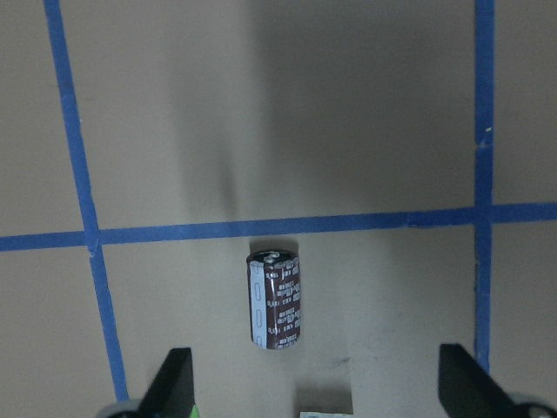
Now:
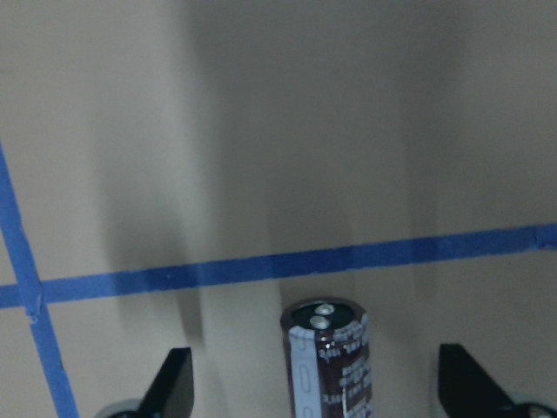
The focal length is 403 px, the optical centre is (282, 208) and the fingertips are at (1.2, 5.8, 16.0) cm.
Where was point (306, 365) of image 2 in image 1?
[258, 283]
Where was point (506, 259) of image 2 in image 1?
[388, 232]
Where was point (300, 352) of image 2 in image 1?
[255, 275]
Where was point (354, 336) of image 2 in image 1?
[287, 267]
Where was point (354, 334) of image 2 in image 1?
[287, 266]
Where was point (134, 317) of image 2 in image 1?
[157, 257]
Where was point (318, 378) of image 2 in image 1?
[265, 291]
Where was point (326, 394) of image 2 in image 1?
[269, 301]
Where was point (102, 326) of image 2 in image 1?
[135, 262]
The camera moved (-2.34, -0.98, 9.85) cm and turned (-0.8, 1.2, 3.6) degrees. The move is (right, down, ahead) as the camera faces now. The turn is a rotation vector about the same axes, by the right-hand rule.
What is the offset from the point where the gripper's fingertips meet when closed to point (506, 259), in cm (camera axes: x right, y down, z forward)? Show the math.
In image 1: (388, 232)
Lens distortion: small
Without the rotation = (388, 232) rotated by (0.8, -1.2, -3.6) degrees = (380, 220)
Parallax in x = 380 - 506 = -126 px
Pixels from centre = 380 - 282 = 98 px
Depth = (focal length × move right - pixels from centre × move ahead) / parallax = (403 × (-2.34) - 98 × 9.85) / (-126) = (-943.02 - 965.3) / (-126) = -1908.32 / (-126) = 15.1 cm
Right of the camera = (x - centre x) × depth / focal length = (506 - 282) × 15.1 / 403 = 8.4 cm
Down from the camera = (y - centre y) × depth / focal length = (259 - 208) × 15.1 / 403 = 1.9 cm
Offset = (right, down, depth) - fingertips = (8.4, 1.9, 15.1) - (1.2, 5.8, 16.0) = (7.2, -3.9, -0.9) cm
Would the fingertips close on that exact spot? no
